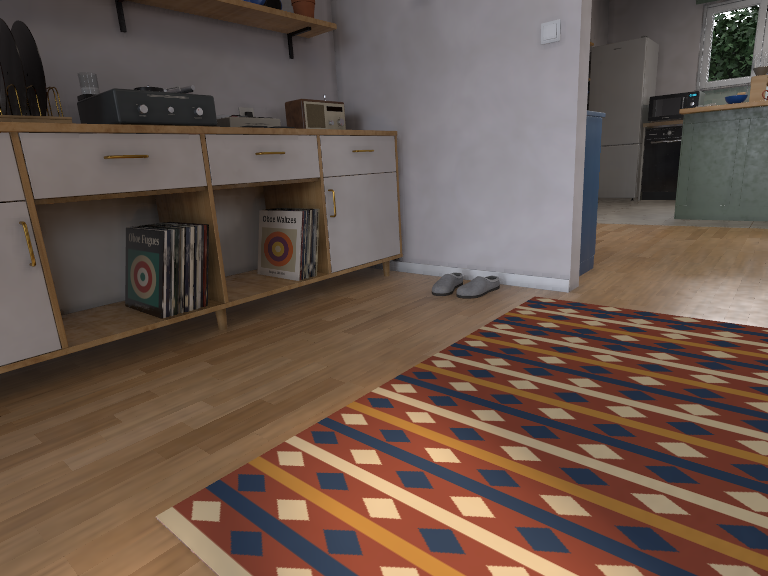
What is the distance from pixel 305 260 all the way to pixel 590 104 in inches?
205.05

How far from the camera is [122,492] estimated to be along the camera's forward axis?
959 mm

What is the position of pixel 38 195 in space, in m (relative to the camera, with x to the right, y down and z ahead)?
(-0.991, -0.265, 1.364)

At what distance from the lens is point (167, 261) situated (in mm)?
1696

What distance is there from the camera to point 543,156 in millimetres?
2105

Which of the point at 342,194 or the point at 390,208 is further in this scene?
the point at 390,208

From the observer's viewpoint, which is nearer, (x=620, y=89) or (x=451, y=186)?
(x=451, y=186)

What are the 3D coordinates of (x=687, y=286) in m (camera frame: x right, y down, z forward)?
(1.370, -0.007, 2.145)

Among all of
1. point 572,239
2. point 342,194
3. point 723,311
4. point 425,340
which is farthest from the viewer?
point 342,194

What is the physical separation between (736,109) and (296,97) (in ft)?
11.404

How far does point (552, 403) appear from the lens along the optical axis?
1.197 metres

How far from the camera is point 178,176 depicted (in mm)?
1665

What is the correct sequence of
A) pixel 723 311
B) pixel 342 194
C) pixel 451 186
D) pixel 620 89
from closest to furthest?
1. pixel 723 311
2. pixel 342 194
3. pixel 451 186
4. pixel 620 89

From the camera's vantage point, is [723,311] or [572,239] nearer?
[723,311]

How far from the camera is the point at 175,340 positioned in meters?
1.835

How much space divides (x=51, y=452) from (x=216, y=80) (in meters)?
1.746

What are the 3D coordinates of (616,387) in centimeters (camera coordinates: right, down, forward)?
(61.6, 26.4, 125.9)

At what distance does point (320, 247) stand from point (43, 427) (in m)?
1.311

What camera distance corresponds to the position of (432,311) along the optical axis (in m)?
2.004

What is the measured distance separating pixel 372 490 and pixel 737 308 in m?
1.675

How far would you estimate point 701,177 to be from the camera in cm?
400.0

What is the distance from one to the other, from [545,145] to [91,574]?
208.0 centimetres

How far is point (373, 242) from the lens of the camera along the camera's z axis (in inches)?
98.01
